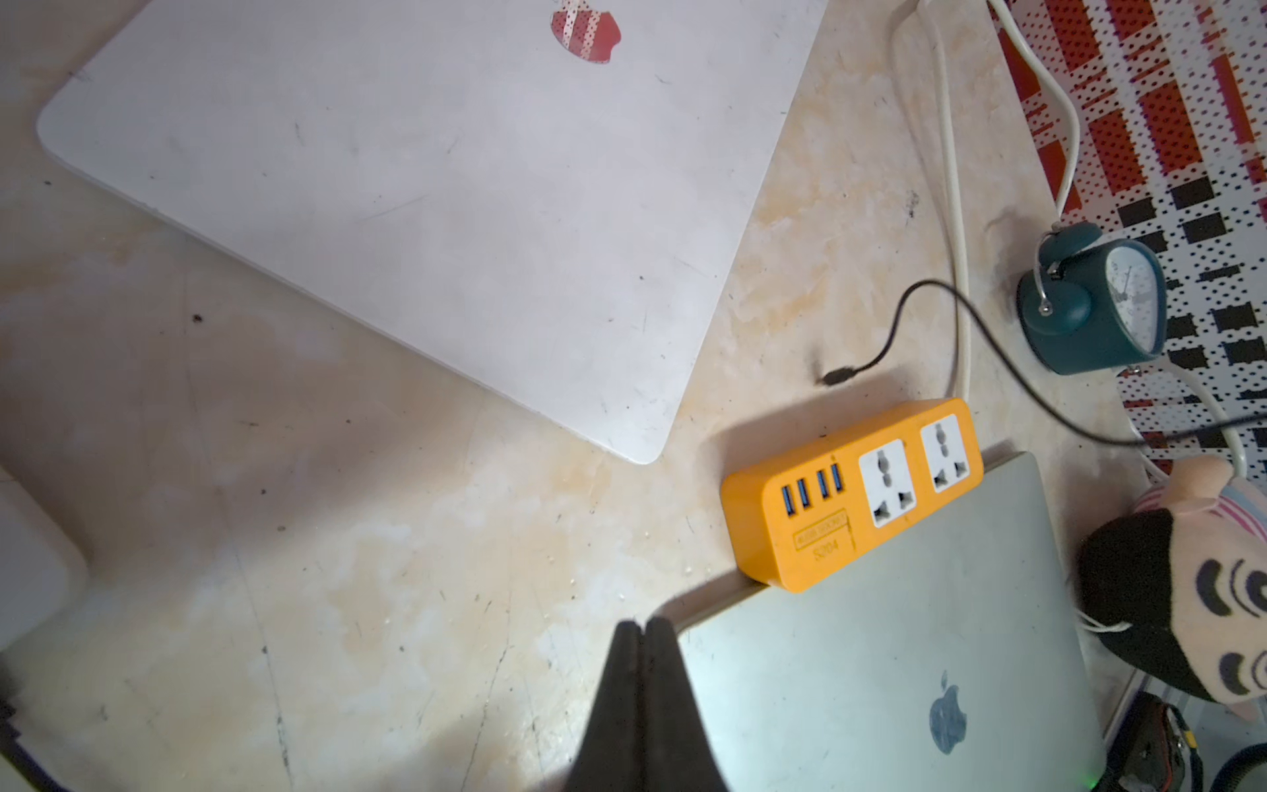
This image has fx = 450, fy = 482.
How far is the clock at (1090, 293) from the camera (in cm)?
30.3
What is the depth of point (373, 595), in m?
0.15
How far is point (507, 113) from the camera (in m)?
0.18
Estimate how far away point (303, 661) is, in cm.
14.3
